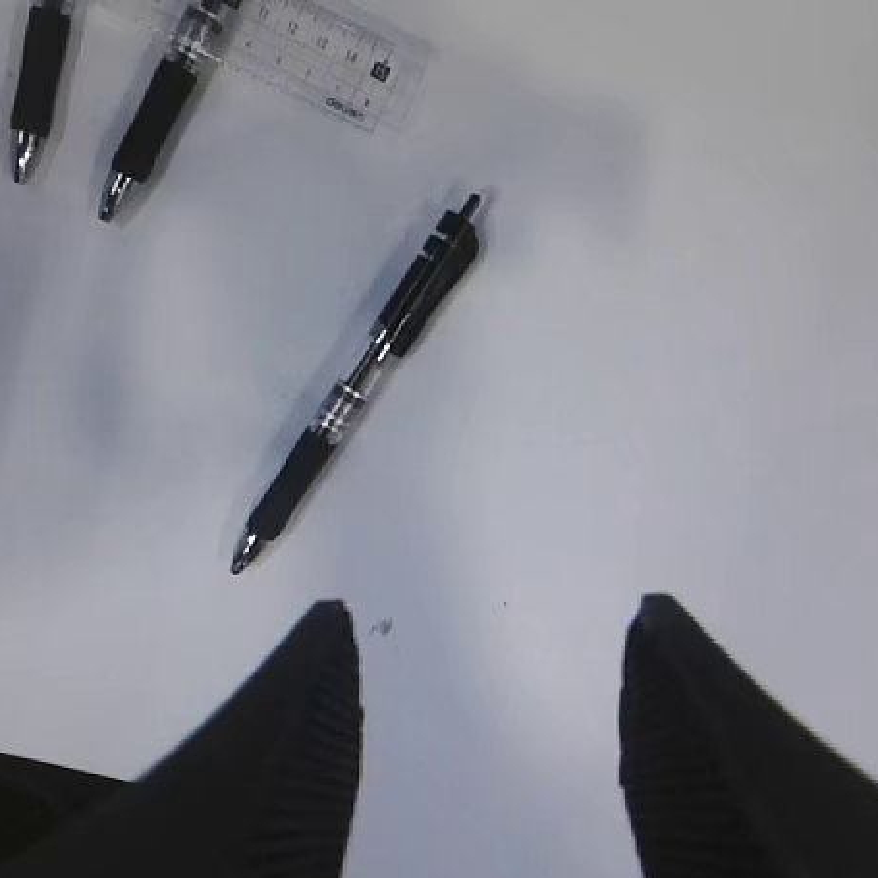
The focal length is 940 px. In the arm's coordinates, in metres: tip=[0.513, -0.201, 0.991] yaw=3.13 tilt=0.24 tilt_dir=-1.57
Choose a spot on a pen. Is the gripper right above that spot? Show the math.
Pen: at (448, 251)
Going straight down, the gripper lands at: (475, 394)
Error right in the picture ≈ -0.009 m
Error up in the picture ≈ 0.047 m
Picture right, in the arm's axes = (cos(yaw), sin(yaw)) = (cos(3.13), sin(3.13)) = (-1.000, 0.012)
Picture up, in the arm's axes = (-sin(yaw), cos(yaw)) = (-0.012, -1.000)
Move = error right * picture right + error up * picture up = -0.009 * (-1.000, 0.012) + 0.047 * (-0.012, -1.000) = (0.008, -0.047) m
Goal = tip + move = (0.513, -0.201) + (0.008, -0.047) = (0.521, -0.248) m
Distance to move = sqrt(0.008^2 + (-0.047)^2) = 0.048 m
Lined up (within 0.02 m)? 0.048 >= 0.02, so no
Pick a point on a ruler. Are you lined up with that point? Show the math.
Ruler: at (325, 53)
Going straight down, the gripper lands at: (475, 394)
Error right in the picture ≈ -0.046 m
Error up in the picture ≈ 0.108 m
Picture right, in the arm's axes = (cos(yaw), sin(yaw)) = (cos(3.13), sin(3.13)) = (-1.000, 0.012)
Picture up, in the arm's axes = (-sin(yaw), cos(yaw)) = (-0.012, -1.000)
Move = error right * picture right + error up * picture up = -0.046 * (-1.000, 0.012) + 0.108 * (-0.012, -1.000) = (0.045, -0.109) m
Goal = tip + move = (0.513, -0.201) + (0.045, -0.109) = (0.558, -0.310) m
Distance to move = sqrt(0.045^2 + (-0.109)^2) = 0.118 m
Lined up (within 0.02 m)? 0.118 >= 0.02, so no
